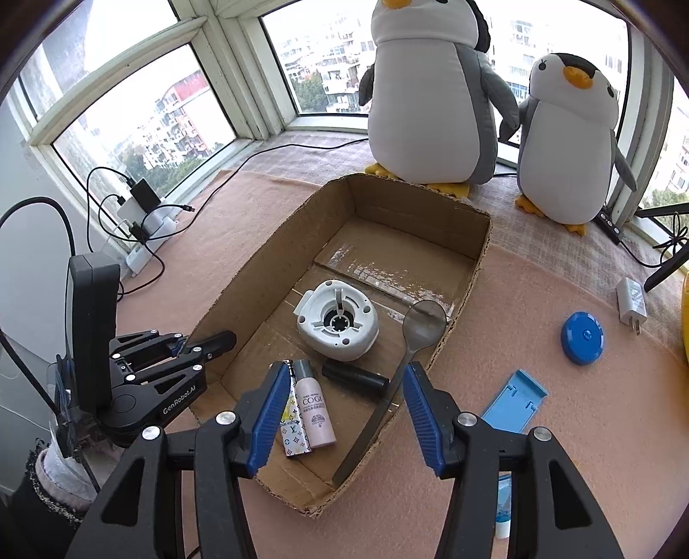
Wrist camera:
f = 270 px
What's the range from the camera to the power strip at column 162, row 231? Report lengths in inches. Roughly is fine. It's 16in away.
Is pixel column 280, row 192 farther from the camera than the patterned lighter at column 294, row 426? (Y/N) Y
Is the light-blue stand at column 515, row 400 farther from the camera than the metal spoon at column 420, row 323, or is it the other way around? The metal spoon is further.
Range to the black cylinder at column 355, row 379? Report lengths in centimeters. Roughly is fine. 19cm, roughly.
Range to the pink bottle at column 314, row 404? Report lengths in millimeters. 184mm, roughly.
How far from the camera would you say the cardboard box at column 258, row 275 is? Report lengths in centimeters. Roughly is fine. Roughly 23cm.
